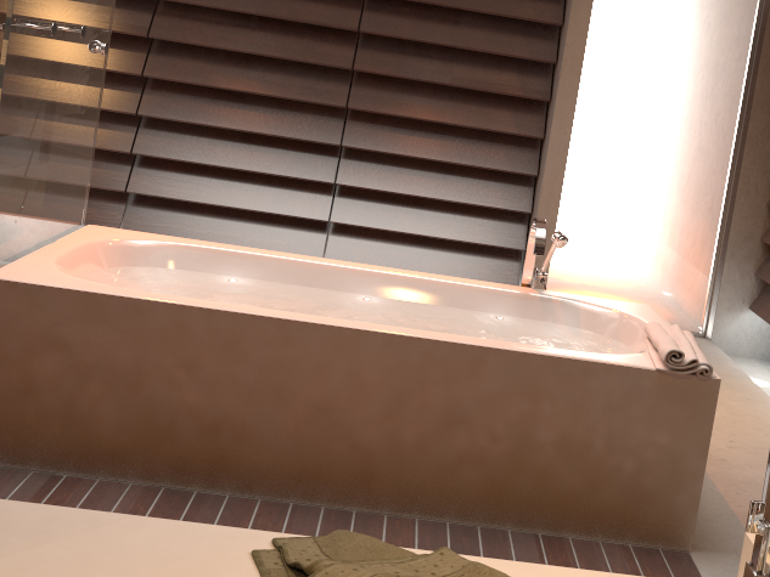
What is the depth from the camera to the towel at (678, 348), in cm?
316.0
